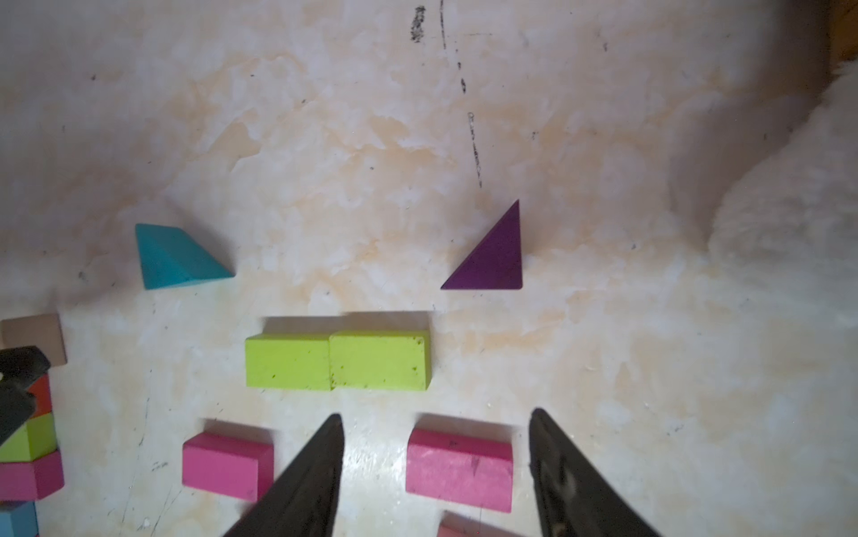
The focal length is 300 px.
How far do the fingertips need to slide left or right to match up with the magenta block? I need it in m. Number only. Count right as positive. Answer: 0.015
Depth reading at the magenta block? I need it in m. Number only. Answer: 0.167
